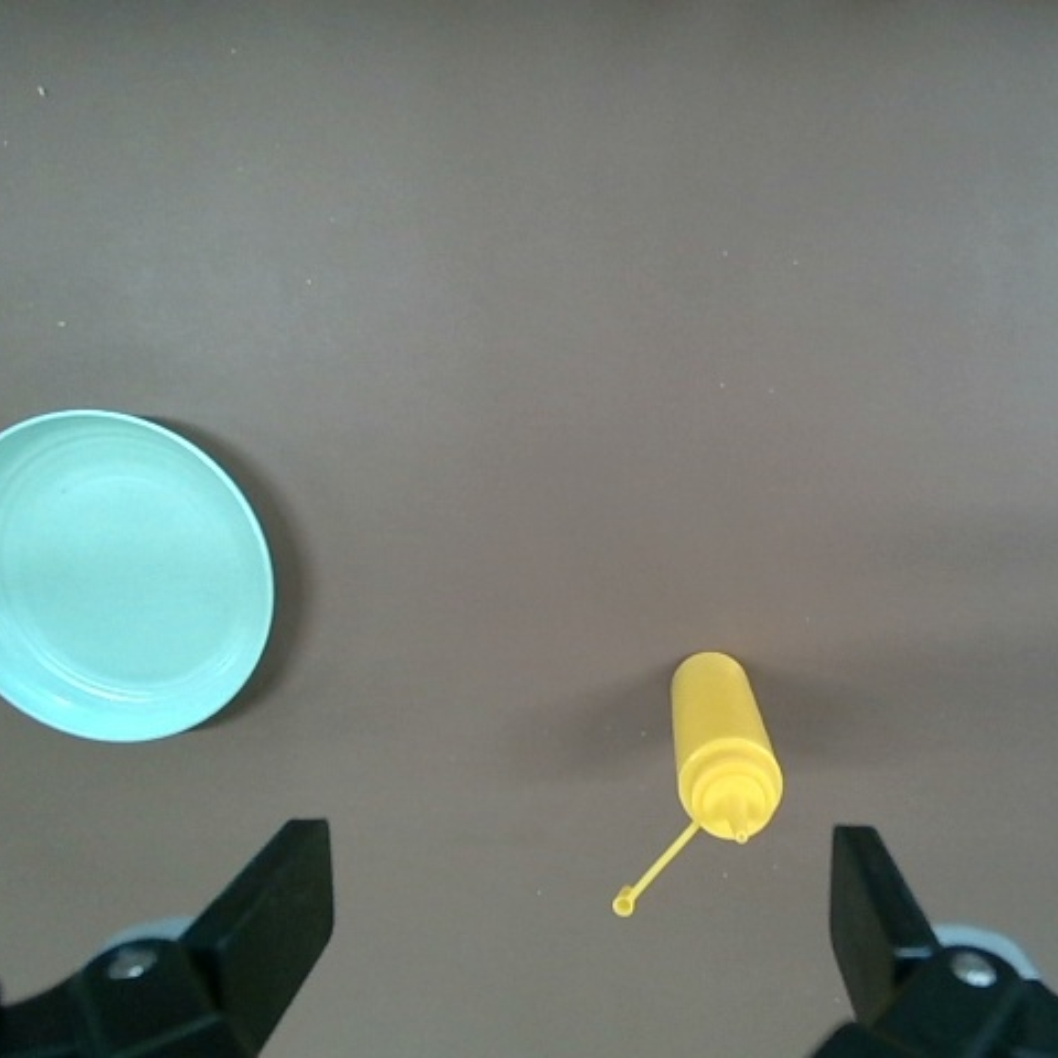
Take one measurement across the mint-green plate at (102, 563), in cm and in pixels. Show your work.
Physical size ≈ 19.7 cm
Edges: (103, 413), (103, 739)
Size in pixels = 739 - 413 = 326 px
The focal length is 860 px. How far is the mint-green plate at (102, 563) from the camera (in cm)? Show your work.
Distance = focal length * physical size / size in pixels = 860 * 19.7 / 326 = 52.0 cm
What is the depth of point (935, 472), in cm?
49.8
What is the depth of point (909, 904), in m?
0.120
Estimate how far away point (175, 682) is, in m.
0.520
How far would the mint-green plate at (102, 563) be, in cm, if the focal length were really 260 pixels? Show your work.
Distance = focal length * physical size / size in pixels = 260 * 19.7 / 326 = 15.7 cm
